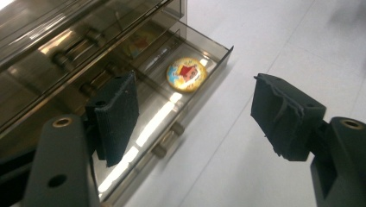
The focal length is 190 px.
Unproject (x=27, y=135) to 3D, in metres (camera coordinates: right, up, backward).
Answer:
(-0.104, -0.021, -0.124)

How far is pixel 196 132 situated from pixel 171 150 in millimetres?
30

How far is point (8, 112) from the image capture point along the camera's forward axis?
0.351 feet

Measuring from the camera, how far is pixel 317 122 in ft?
0.249

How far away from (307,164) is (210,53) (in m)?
0.146

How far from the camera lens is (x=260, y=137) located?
18.1cm

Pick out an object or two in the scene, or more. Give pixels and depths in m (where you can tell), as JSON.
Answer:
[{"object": "round badge", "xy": [187, 74], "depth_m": 0.202}, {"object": "pulled-out drawer", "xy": [190, 96]}]

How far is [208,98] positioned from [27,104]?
0.149 meters

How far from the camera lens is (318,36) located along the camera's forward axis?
0.243 metres

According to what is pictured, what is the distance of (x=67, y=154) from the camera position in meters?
0.059

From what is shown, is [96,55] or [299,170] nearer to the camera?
[96,55]

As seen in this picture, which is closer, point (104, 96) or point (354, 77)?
point (104, 96)

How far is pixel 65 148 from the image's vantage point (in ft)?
0.200

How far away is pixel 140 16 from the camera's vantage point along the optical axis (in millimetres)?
151

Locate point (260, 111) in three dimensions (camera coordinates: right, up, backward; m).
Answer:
(0.043, -0.005, -0.105)

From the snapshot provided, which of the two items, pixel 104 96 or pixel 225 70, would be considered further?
pixel 225 70

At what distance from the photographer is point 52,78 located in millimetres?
116

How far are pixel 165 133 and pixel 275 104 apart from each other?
0.307 ft
